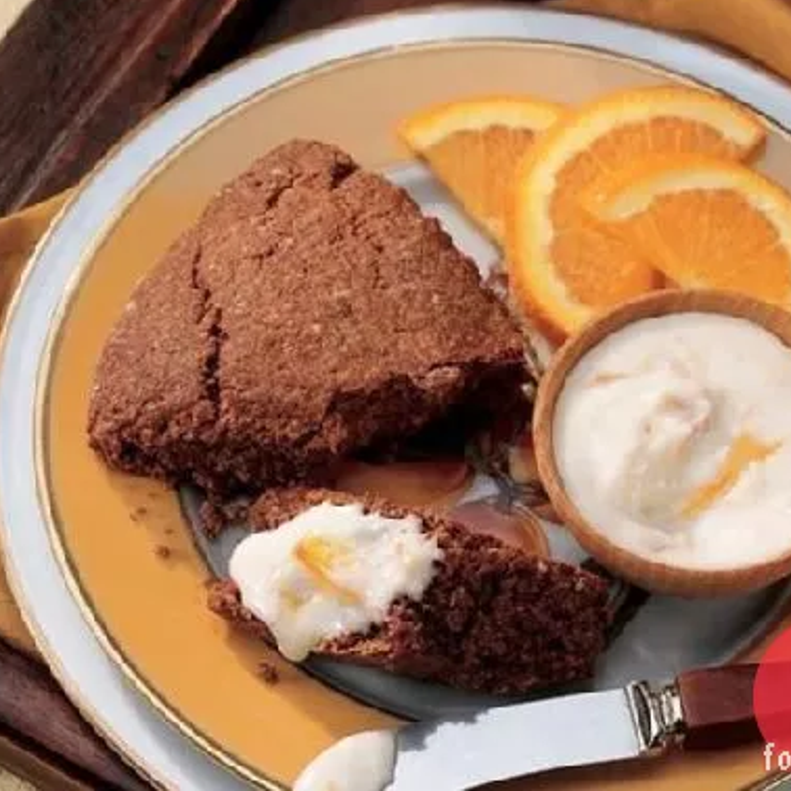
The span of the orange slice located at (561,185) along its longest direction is 0.075 m.
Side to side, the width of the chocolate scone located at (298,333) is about 0.107 m.
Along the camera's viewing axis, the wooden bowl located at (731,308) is 0.765 m out.
